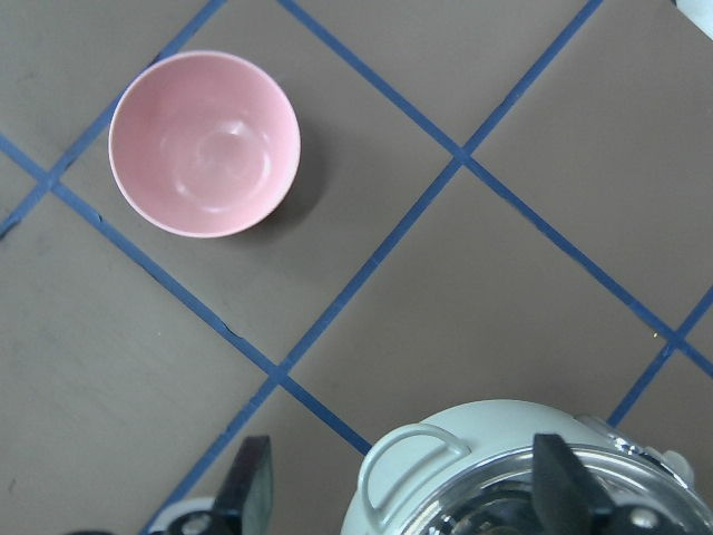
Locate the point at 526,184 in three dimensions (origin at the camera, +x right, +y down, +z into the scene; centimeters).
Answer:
(14.1, -7.0, 44.1)

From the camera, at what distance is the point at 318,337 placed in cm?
42.0

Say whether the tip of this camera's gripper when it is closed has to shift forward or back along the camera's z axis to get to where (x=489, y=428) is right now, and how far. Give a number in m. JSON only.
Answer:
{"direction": "forward", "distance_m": 0.170}

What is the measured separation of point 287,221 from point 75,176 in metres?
0.174

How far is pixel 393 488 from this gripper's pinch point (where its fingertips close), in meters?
0.171

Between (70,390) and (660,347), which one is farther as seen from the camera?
(660,347)

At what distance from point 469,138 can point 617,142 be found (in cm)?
13.2

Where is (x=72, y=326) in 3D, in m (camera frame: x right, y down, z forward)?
(-0.228, 0.047, 0.407)

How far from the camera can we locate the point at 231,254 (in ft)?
1.376

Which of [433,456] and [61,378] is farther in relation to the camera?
[61,378]

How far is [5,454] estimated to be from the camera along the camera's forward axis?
0.397 m

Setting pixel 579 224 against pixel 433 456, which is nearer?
pixel 433 456

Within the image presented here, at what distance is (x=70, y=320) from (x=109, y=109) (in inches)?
6.81

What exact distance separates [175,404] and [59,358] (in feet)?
0.320

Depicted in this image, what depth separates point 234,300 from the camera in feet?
1.369

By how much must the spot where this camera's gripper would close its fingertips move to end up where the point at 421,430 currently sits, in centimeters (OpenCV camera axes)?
(2.4, 3.8, 14.2)

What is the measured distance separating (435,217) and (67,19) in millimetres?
345

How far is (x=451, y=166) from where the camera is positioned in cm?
43.8

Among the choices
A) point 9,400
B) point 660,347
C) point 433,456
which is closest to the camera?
point 433,456

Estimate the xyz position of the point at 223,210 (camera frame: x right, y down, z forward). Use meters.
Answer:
(-0.109, -0.045, 0.409)

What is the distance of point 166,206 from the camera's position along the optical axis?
0.388 meters

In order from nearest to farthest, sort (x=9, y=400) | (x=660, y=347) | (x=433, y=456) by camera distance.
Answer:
(x=433, y=456)
(x=9, y=400)
(x=660, y=347)

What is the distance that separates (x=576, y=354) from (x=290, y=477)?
257mm

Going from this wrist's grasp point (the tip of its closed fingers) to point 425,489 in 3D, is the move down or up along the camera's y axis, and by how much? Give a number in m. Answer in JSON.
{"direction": "down", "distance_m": 0.068}

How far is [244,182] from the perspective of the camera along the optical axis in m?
0.415

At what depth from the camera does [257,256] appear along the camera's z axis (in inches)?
16.57

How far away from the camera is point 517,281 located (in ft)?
1.428
